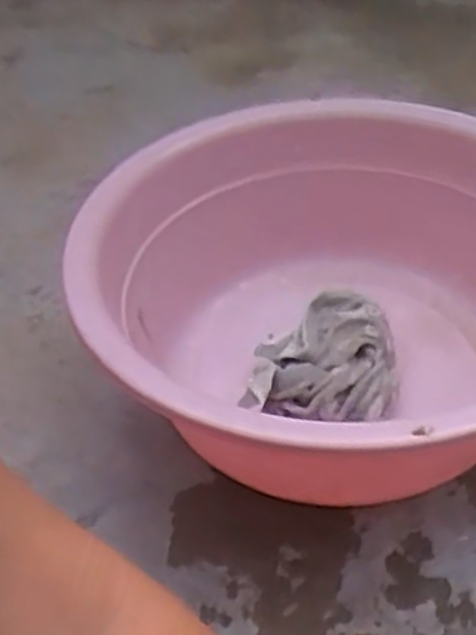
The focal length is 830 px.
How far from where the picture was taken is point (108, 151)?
3.442 ft

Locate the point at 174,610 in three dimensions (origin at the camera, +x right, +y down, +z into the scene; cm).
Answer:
(-2.3, 10.6, 29.3)

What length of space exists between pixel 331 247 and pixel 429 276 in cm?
10.5

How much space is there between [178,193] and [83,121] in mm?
412

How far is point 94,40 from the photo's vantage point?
1.282 metres

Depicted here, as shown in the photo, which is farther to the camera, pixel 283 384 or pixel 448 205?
pixel 448 205

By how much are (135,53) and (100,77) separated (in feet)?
0.211

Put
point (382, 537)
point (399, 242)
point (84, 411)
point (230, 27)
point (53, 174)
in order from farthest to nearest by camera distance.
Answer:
point (230, 27) > point (53, 174) > point (399, 242) > point (84, 411) > point (382, 537)

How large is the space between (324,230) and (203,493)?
316 millimetres

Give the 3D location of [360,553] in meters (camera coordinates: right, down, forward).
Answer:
(0.097, 0.187, 0.642)

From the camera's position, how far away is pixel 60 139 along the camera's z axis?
109.3 centimetres

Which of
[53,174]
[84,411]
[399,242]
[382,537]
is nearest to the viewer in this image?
[382,537]

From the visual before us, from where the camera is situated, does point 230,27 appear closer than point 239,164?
No

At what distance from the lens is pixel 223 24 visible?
50.43 inches

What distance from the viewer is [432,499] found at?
67.4cm

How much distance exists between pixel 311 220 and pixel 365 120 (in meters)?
0.113

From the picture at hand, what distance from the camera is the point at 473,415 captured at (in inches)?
20.82

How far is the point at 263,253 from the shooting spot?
2.814ft

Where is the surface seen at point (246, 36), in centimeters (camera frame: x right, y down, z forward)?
(1.4, -41.6, 128.8)

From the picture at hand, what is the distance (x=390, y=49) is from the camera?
4.121 ft

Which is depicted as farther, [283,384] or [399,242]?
[399,242]

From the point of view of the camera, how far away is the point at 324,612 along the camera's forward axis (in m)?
0.609

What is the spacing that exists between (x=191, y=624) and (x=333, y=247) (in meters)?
0.617
